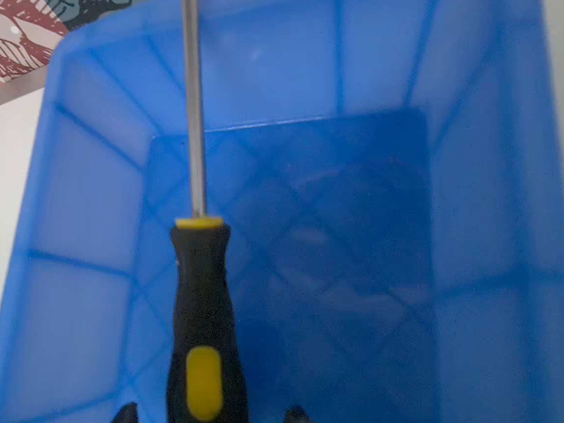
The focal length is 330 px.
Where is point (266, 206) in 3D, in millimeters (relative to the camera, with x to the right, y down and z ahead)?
(-7, -2, 138)

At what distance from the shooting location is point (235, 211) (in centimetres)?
13.9

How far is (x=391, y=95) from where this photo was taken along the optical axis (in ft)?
0.44

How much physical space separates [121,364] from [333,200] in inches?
4.26

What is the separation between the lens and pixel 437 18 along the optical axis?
0.11 meters

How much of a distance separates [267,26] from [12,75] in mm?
238

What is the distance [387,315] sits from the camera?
0.12 meters

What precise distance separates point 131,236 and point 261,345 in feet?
0.24

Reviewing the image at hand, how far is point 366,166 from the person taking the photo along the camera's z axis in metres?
0.14

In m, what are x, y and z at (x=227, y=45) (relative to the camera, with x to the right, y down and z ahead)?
(-0.020, -0.054, 0.117)

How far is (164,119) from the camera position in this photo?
0.15m

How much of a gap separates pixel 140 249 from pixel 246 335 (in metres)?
0.06

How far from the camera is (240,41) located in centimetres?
11.7

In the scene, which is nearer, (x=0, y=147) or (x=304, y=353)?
(x=304, y=353)

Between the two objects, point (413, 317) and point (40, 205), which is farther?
point (413, 317)

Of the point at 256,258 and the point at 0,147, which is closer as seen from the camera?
the point at 256,258

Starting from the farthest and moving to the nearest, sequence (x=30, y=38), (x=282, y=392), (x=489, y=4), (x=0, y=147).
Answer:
(x=30, y=38) → (x=0, y=147) → (x=282, y=392) → (x=489, y=4)

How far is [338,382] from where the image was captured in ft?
0.38

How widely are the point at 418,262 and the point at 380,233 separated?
15mm

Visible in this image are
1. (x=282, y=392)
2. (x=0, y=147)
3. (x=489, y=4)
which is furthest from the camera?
(x=0, y=147)

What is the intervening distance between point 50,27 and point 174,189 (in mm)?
163

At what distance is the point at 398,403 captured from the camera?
0.372 ft

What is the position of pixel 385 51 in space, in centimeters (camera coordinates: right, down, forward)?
(3.1, -4.7, 12.0)
